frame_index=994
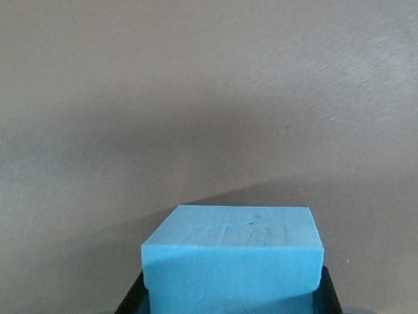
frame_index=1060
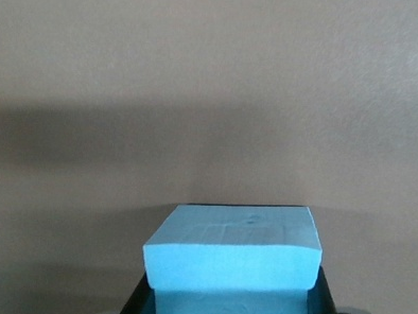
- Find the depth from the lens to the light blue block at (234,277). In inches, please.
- 5.3 inches
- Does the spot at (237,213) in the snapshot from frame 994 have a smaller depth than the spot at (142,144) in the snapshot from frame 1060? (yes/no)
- Yes
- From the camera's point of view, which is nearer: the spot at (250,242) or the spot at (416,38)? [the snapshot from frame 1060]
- The spot at (250,242)
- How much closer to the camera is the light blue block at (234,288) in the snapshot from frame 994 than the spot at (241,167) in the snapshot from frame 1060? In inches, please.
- 2.4 inches
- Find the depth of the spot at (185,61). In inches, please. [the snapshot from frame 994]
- 7.4 inches
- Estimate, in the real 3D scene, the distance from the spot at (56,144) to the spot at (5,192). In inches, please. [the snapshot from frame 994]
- 1.3 inches
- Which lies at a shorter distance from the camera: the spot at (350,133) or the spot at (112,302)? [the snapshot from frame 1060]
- The spot at (350,133)
